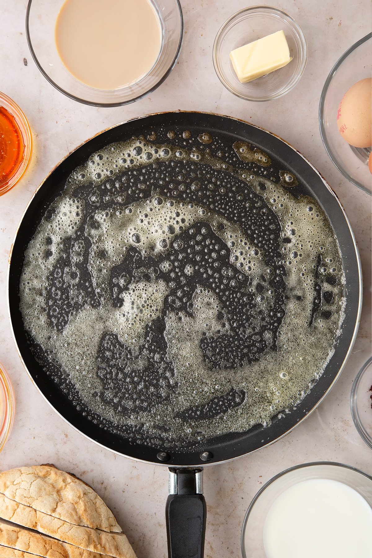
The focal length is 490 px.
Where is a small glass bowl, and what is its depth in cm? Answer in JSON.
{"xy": [254, 31], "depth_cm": 34.8}
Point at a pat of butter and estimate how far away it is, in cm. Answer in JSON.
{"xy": [260, 57], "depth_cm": 33.4}
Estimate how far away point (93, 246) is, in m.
0.348
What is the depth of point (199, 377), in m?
0.347
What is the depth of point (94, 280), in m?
0.348
